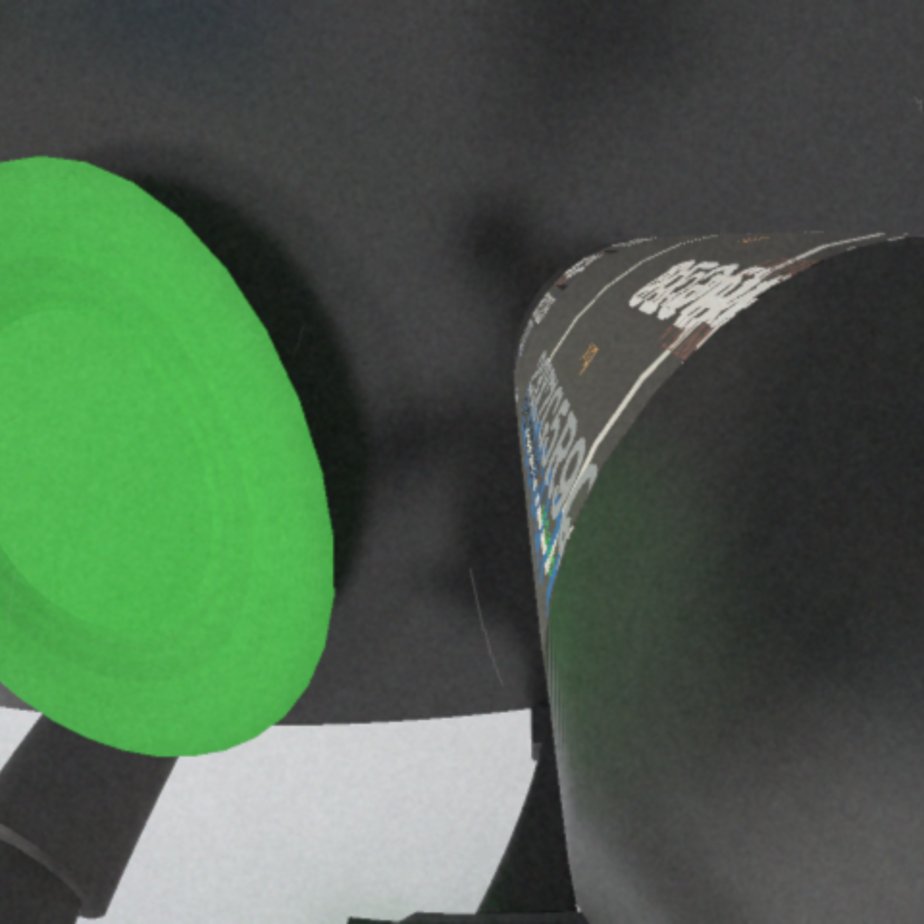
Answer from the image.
[INFO] lateral gap from the gripper to the plate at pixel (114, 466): left by 10.8 cm
[INFO] Vertical direction from the tool axis to the bottle in wrist view: up
